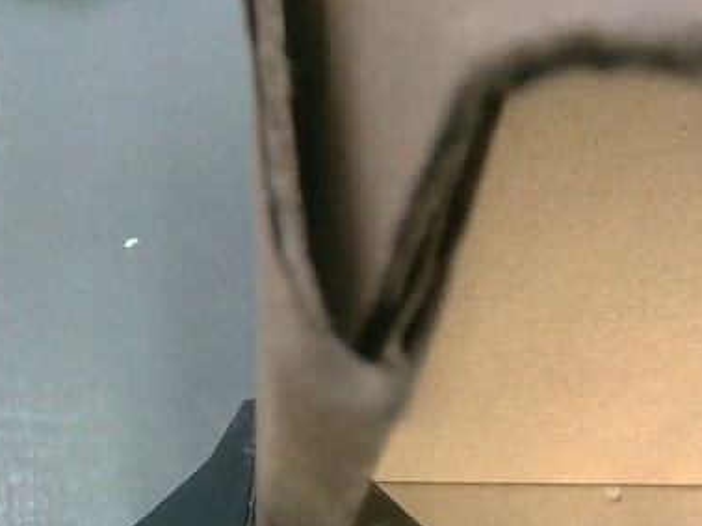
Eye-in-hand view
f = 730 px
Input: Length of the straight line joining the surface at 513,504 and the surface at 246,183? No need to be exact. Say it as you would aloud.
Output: Five inches
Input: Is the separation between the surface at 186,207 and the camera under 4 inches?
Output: No
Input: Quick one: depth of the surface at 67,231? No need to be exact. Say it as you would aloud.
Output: Eight inches
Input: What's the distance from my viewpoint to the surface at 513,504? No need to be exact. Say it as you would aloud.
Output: Eight inches
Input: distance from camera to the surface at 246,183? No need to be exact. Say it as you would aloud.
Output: Nine inches
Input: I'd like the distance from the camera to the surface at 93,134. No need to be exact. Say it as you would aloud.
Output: Eight inches
